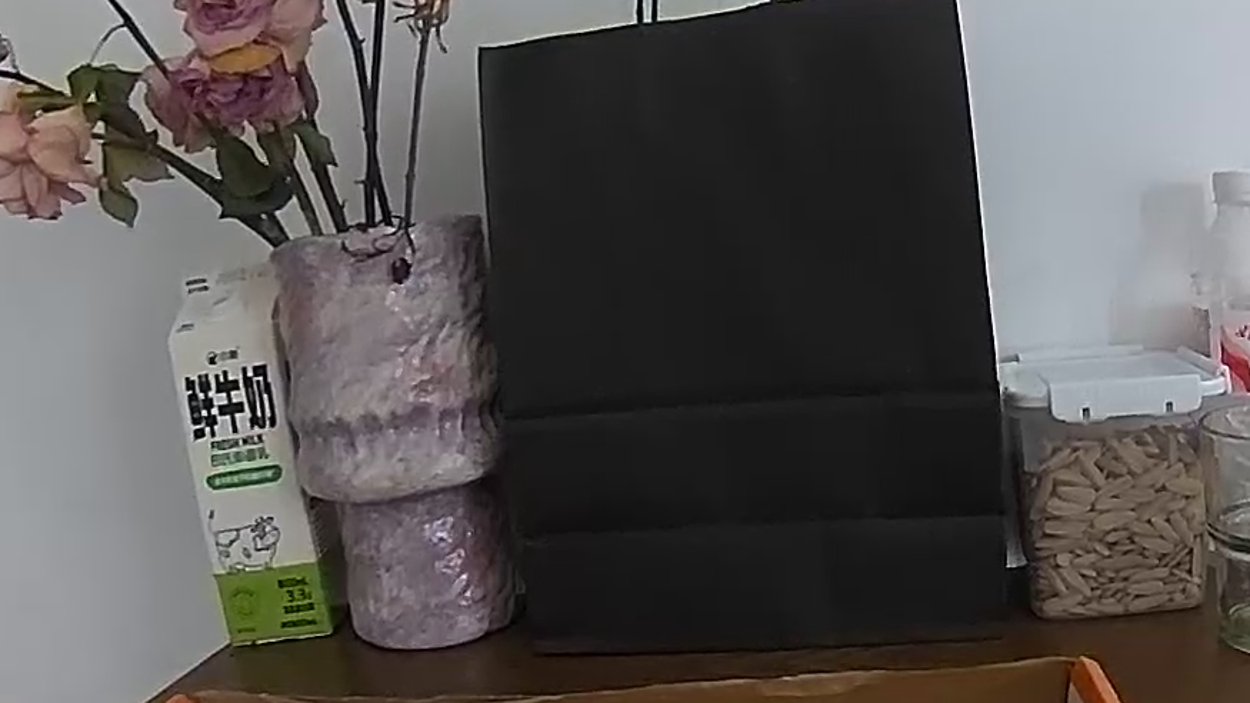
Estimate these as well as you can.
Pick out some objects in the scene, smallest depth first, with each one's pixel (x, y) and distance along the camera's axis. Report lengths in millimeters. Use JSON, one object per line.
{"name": "clear plastic food container", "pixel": [1110, 480], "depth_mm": 499}
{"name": "milk carton", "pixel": [229, 369], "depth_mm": 590}

